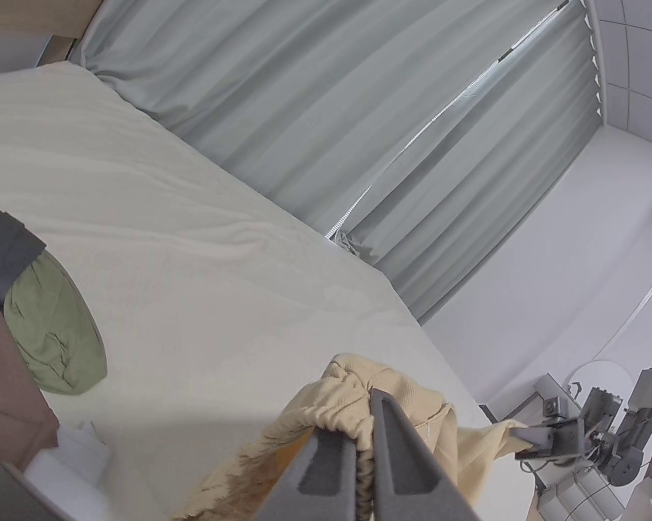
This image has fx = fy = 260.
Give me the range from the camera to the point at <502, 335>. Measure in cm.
approximately 180.0cm
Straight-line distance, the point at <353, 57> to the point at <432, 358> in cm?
approximately 134.6cm
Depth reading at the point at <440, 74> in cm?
approximately 104.3cm
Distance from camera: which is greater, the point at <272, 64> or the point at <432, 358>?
the point at <432, 358>
